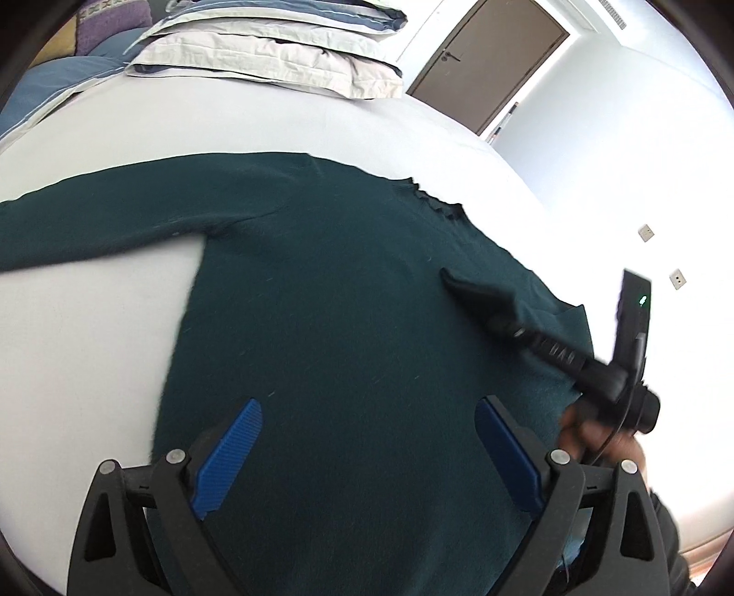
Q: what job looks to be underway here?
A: It looks like a garment laid out on a bed is being folded.
Q: distance from camera to the surface at column 348, row 292? In m, please. Format: JSON
A: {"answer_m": 0.232}
Q: Along the viewing direction, how far away is the surface at column 480, row 532? In m, please. Format: JSON
A: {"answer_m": 0.163}
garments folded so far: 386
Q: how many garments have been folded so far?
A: 386 garments have been folded so far.
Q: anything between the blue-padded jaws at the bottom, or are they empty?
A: Nothing gripped, jaws are open
Q: what is distance between the dark green knitted sweater near column 330, row 321 and the surface at column 411, row 367
In m, please. Format: JSON
A: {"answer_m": 0.076}
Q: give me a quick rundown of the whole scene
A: A dark green long-sleeved top is spread out on a white bed, with folded bedding and pillows at the far end. A person's hand on the right holds a black device near one side of the top, and two open jaws with blue pads reach in from the bottom. Behind the bed there's a brown door and a white wall with two small square fittings.
Q: The dark green knitted sweater near column 330, row 321 closer than the surface at column 464, row 383? Format: JSON
A: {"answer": true}
